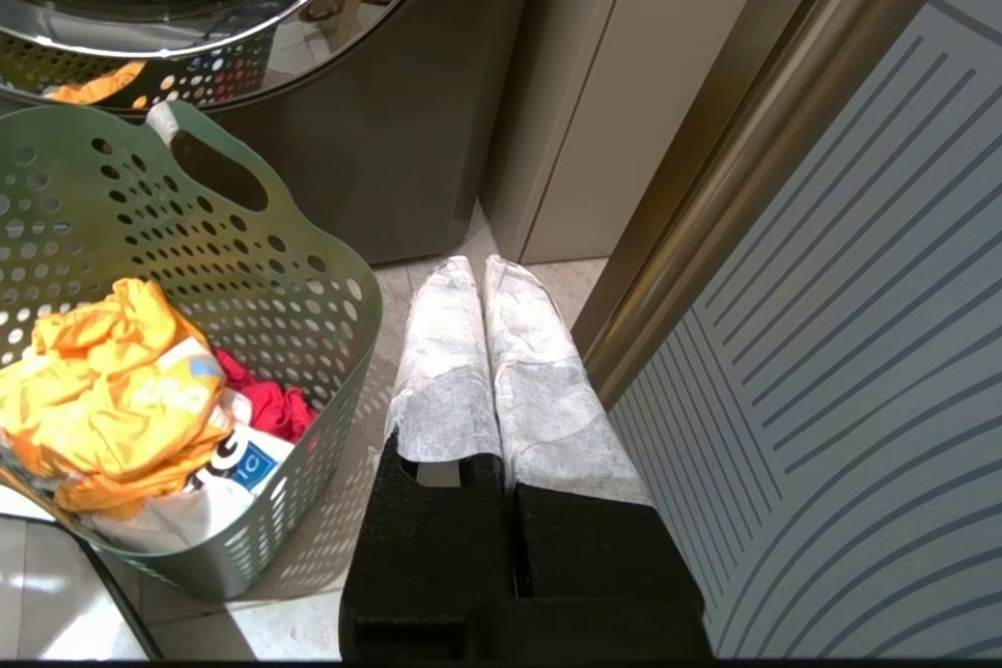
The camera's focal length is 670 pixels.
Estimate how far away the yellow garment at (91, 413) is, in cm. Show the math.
Actual size ≈ 19.9 cm
Endpoints: (15, 455), (210, 350)
Size in the image = √((210 - 15)² + (455 - 350)²) = 221 px
Depth = focal length · actual size / size in the image = 670 · 19.9 / 221 = 60.3 cm
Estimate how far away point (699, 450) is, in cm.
36.9
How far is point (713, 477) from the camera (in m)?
0.359
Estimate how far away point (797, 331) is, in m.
0.289
